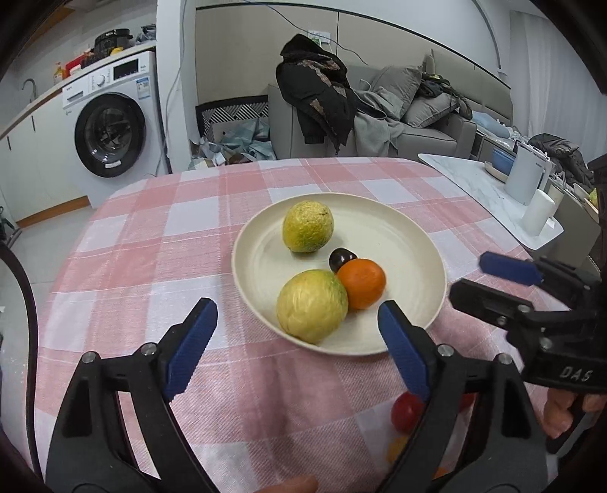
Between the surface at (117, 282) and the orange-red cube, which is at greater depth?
I can't answer that: there isn't an orange-red cube in the photo.
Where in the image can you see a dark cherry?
(340, 258)
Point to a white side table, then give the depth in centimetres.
(474, 178), 72 centimeters
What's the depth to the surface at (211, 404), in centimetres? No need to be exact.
Around 13 centimeters.
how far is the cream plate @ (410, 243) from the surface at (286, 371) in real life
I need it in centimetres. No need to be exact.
Best guess: 18 centimeters.
